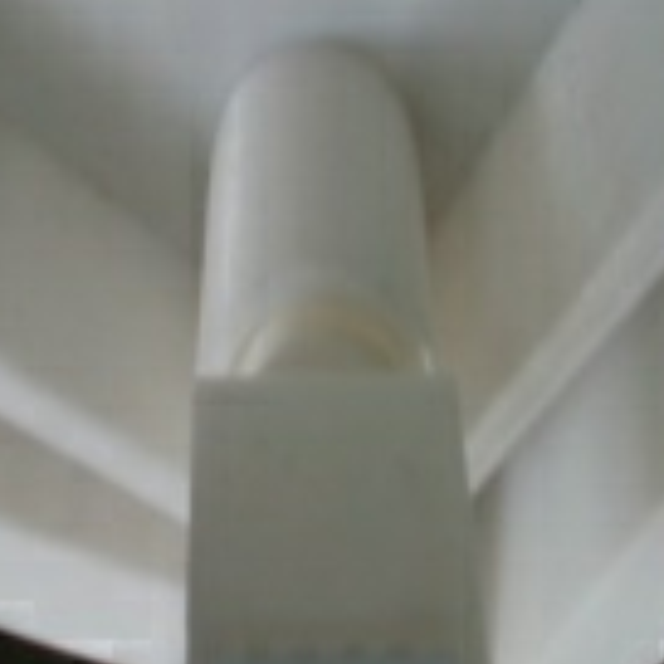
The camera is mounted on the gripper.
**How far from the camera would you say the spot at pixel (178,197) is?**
12.6 centimeters

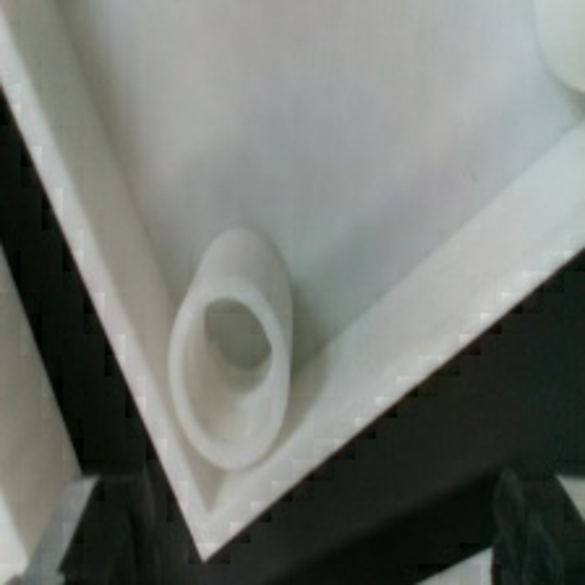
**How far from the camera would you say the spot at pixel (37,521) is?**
13.3 centimeters

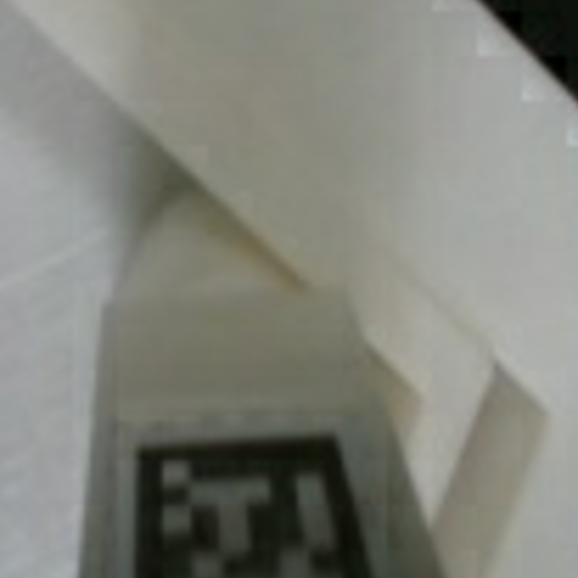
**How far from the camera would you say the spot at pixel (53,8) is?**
9.8 centimeters

